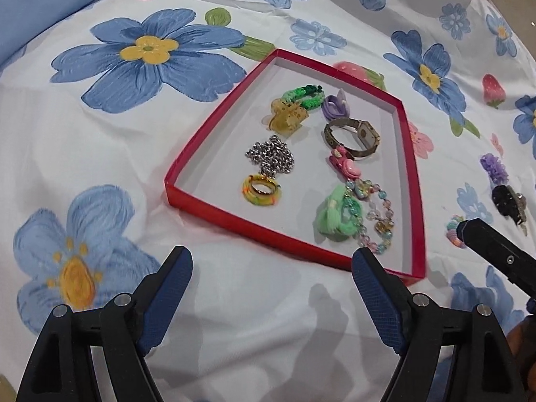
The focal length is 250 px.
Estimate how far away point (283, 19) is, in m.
0.40
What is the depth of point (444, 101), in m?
0.46
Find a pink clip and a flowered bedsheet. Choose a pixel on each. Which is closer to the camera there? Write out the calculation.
Pink clip: pixel (339, 160), depth ≈ 23.8 cm
Flowered bedsheet: pixel (79, 118), depth ≈ 17.3 cm
Compare the depths: 17.3 < 23.8
Closer to the camera: flowered bedsheet
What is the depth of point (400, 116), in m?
0.32
